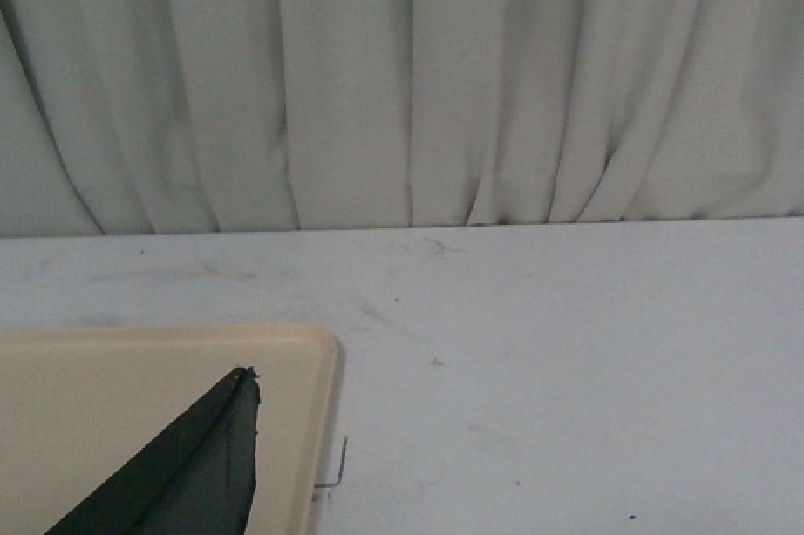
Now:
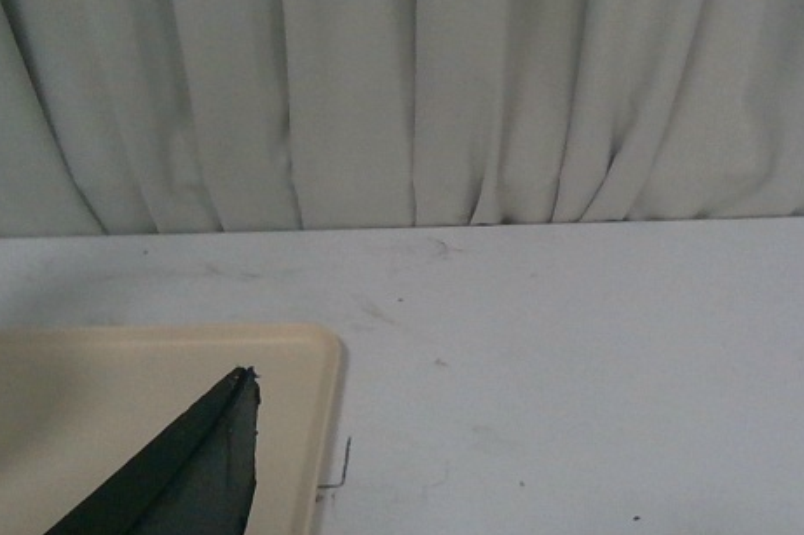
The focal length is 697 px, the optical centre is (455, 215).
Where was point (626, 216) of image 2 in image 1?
[623, 217]
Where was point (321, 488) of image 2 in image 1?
[318, 488]
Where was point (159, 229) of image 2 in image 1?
[156, 229]
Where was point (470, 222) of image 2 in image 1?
[466, 222]
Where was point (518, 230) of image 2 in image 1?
[515, 231]
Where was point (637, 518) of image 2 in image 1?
[632, 517]
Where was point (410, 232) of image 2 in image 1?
[407, 232]
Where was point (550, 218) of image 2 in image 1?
[546, 218]
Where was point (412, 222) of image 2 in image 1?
[409, 222]
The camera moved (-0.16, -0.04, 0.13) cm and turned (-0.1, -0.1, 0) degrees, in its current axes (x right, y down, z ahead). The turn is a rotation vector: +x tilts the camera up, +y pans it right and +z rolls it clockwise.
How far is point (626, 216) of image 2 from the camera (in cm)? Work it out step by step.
Match in image 1: (623, 217)
Lens distortion: small
With the camera's turn undone = (623, 217) rotated by (0.1, 0.1, 0) degrees = (624, 216)
Disparity in x = 624 - 626 = -2 px, too small to triangulate
Depth ~ 62.5 cm
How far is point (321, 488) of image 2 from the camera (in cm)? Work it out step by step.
Match in image 1: (318, 488)
Lens distortion: small
With the camera's turn undone = (318, 488) rotated by (0.1, 0.1, 0) degrees = (319, 487)
Disparity in x = 319 - 321 = -2 px, too small to triangulate
Depth ~ 38.3 cm
